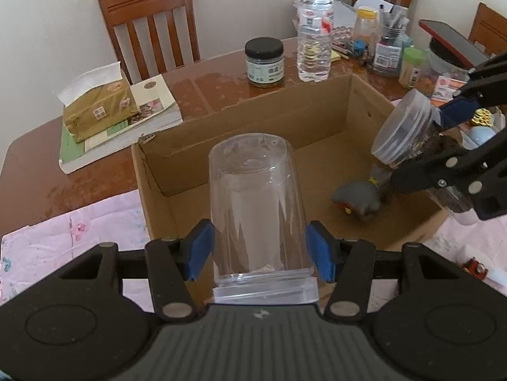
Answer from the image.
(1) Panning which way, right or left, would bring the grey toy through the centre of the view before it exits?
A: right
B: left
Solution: A
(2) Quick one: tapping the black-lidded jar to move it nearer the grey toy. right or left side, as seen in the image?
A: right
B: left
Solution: B
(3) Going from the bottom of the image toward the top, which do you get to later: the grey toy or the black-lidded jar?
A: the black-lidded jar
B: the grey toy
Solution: A
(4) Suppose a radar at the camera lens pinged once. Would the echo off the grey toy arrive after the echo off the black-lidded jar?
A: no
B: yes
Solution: A
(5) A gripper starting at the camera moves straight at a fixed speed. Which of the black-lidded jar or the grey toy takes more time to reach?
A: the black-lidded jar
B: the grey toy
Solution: A
